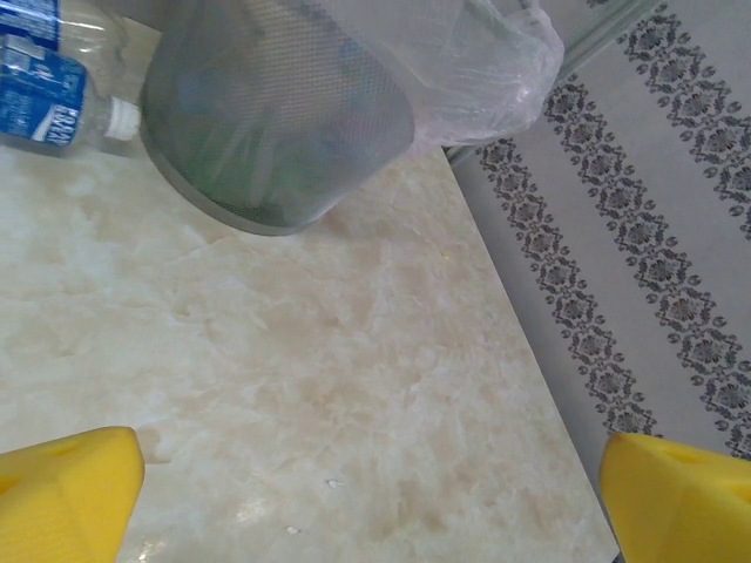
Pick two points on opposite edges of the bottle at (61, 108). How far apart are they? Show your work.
Real size: about 6.1 cm
Edges: (52, 144), (75, 60)
Size in pixels = sqrt((75 - 52)^2 + (144 - 60)^2) = 87 px
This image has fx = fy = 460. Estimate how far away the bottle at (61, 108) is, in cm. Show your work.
Depth = focal length * real size / size in pixels = 460 * 6.1 / 87 = 32.3 cm
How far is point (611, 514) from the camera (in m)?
0.092
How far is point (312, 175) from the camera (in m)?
0.392
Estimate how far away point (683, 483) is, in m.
0.071
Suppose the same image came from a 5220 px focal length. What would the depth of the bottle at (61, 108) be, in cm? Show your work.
Depth = focal length * real size / size in pixels = 5220 * 6.1 / 87 = 366.0 cm
